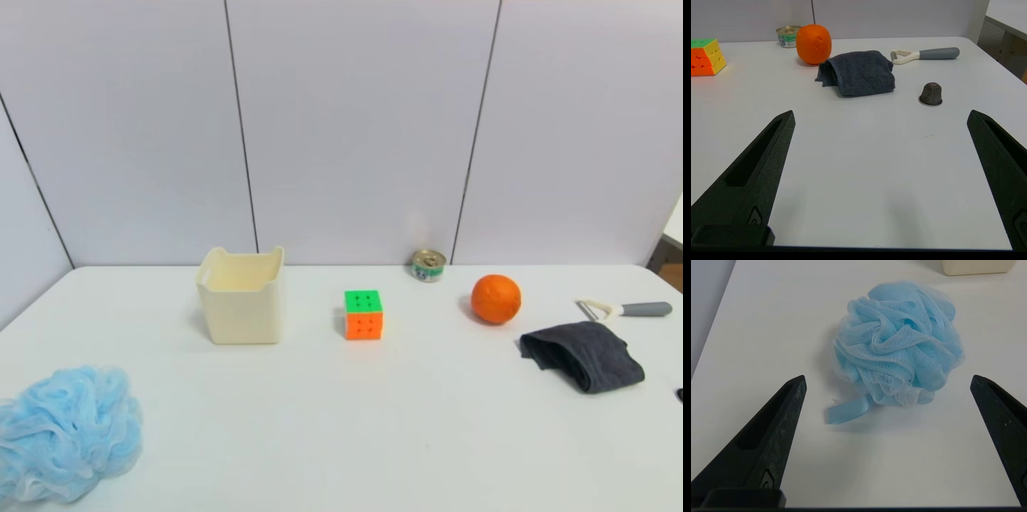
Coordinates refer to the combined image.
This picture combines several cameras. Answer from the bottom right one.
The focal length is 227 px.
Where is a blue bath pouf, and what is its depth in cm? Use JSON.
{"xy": [897, 344], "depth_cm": 18.3}
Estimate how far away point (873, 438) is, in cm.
25.3
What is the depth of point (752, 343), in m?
0.32
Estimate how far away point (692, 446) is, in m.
0.26
